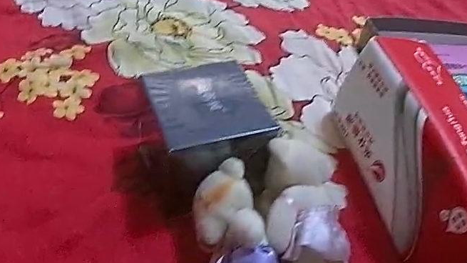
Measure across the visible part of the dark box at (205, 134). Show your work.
Actual size: about 7.3 cm
Endpoints: (162, 141), (276, 123)
Size in the image = sqrt((276 - 162)^2 + (141 - 123)^2) = 115 px
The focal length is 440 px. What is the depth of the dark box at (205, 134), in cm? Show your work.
Distance from the camera = focal length * actual size / size in the image = 440 * 7.3 / 115 = 27.9 cm
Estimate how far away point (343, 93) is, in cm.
33.6
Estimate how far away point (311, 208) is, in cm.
27.0
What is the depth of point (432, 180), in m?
0.26
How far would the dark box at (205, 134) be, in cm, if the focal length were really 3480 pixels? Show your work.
Distance from the camera = focal length * actual size / size in the image = 3480 * 7.3 / 115 = 220.9 cm
